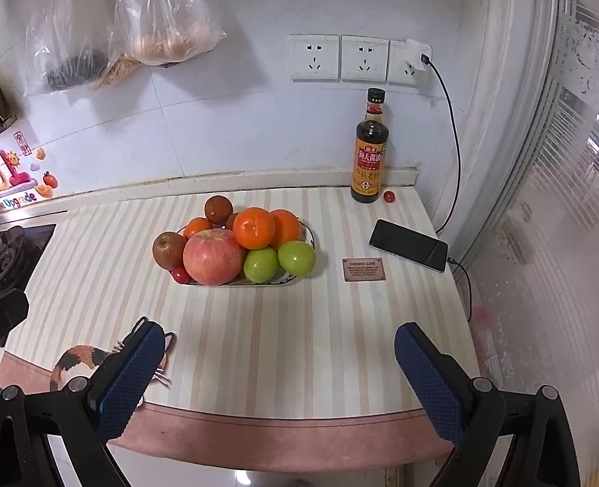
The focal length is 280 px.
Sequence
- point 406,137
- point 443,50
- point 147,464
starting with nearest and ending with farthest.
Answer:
1. point 443,50
2. point 406,137
3. point 147,464

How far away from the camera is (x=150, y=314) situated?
1.437ft

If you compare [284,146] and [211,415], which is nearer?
[211,415]

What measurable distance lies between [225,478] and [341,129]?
1.23m

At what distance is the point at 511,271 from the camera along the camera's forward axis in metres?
0.43

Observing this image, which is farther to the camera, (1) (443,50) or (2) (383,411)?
(1) (443,50)

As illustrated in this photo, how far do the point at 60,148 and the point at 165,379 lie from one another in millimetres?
619

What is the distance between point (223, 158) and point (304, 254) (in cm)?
31.0

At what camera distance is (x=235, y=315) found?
442 mm

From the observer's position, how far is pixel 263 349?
405 millimetres

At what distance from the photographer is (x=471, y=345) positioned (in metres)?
0.39

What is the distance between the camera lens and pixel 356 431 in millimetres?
321

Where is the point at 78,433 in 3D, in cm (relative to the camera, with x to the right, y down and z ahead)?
(-5.4, 4.8, 4.1)

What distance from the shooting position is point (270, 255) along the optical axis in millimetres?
437

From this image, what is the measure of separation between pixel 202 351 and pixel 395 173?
21.50 inches

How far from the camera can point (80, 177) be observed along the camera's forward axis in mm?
574

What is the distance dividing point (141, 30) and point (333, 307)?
523mm

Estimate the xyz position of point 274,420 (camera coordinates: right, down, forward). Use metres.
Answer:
(-0.031, 0.246, 0.334)

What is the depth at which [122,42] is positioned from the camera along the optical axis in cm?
29.6

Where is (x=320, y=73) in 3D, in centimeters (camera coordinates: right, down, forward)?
(4.3, -30.5, 44.0)

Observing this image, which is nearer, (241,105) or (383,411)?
(383,411)

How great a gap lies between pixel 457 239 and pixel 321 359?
0.42 metres

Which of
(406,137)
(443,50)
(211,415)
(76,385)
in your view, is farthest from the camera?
(406,137)
